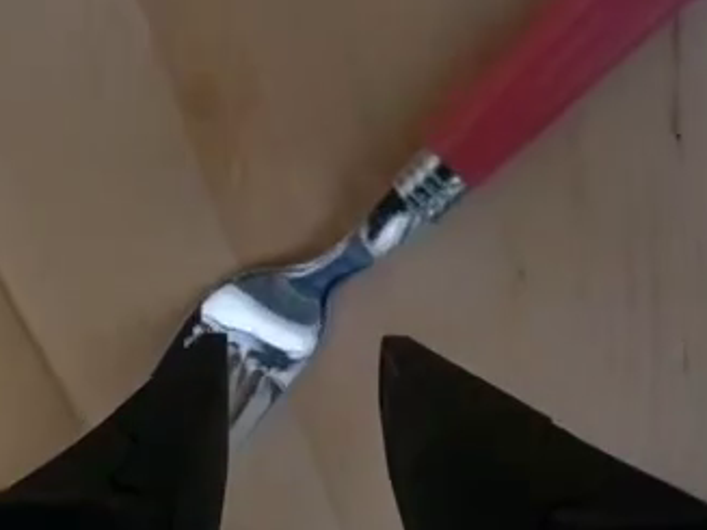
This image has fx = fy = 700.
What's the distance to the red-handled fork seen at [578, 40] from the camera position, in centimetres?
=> 12.4 centimetres
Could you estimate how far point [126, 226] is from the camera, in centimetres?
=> 13.6 centimetres
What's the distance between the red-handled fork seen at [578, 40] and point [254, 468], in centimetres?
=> 11.8 centimetres
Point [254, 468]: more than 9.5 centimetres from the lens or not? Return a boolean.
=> true
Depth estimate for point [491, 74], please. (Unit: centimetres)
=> 12.7 centimetres
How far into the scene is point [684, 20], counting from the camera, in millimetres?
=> 129 millimetres
